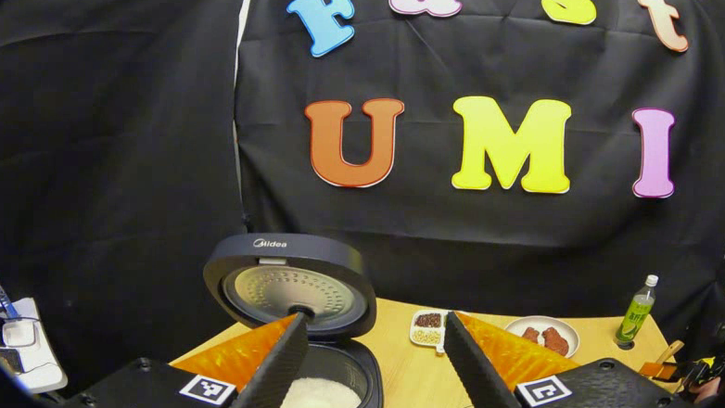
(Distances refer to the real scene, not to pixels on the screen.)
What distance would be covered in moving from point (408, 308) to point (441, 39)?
0.848 meters

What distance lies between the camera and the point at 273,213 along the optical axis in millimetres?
995

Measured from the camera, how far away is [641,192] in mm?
562

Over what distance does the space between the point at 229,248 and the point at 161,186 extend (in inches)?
25.48

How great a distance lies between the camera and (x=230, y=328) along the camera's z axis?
2.003ft

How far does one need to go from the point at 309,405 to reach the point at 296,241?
0.315 metres

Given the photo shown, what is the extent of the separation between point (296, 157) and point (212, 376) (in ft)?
2.933

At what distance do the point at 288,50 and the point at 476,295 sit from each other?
108.1 centimetres

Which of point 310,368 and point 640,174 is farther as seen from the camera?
point 640,174

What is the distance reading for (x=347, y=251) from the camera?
326 millimetres

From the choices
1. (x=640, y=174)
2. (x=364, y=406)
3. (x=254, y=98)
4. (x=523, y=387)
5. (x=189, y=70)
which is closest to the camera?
(x=523, y=387)

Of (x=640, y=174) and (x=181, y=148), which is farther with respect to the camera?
(x=181, y=148)

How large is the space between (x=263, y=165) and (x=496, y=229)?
30.00 inches

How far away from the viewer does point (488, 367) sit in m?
0.087

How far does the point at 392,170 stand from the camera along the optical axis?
0.835 metres

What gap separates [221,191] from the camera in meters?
0.915

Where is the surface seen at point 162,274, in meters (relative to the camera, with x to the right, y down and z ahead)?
(-0.635, 0.256, 0.758)

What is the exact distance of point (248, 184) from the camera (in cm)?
97.9

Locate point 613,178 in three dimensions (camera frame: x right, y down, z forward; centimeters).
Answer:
(70.0, -7.3, 60.8)

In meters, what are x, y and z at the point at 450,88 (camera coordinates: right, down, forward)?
(0.240, -0.364, 0.739)

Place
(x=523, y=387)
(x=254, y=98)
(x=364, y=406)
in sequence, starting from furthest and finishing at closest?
1. (x=254, y=98)
2. (x=364, y=406)
3. (x=523, y=387)

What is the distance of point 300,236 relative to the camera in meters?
0.317

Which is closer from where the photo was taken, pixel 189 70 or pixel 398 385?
pixel 398 385
